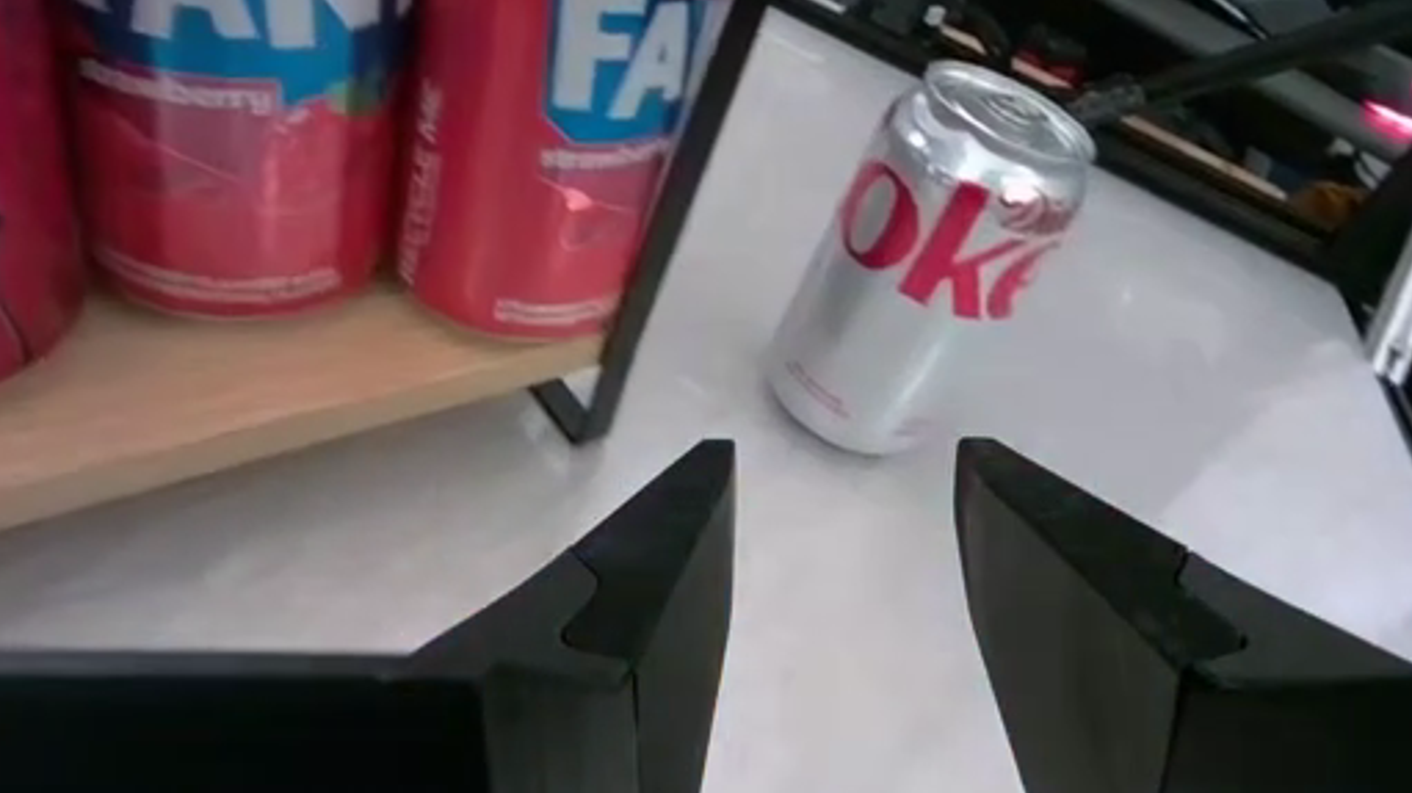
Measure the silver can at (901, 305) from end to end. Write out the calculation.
Actual span ≈ 13.0 cm
Endpoints: (828, 441), (1021, 87)
Span in pixels = √((1021 − 828)² + (441 − 87)²) = 403 px
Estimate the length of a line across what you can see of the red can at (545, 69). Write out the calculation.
Actual span ≈ 5.7 cm
Endpoints: (420, 59), (695, 83)
Span in pixels = √((695 − 420)² + (83 − 59)²) = 276 px
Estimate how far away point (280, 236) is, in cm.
18.8
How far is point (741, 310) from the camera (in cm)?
36.0
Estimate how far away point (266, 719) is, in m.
0.035
